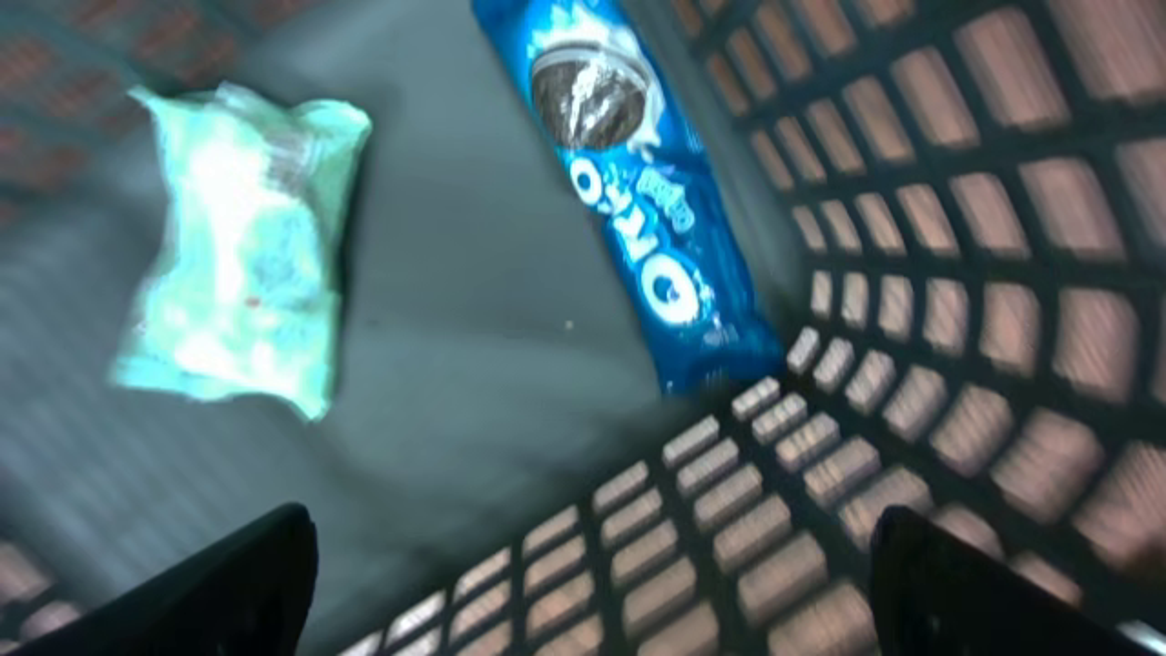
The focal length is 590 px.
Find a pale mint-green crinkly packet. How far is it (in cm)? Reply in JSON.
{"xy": [248, 246], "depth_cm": 22.5}
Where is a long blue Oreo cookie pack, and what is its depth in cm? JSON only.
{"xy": [636, 183], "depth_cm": 23.2}
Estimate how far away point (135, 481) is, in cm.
26.9
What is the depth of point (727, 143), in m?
0.251
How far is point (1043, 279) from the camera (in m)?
0.145
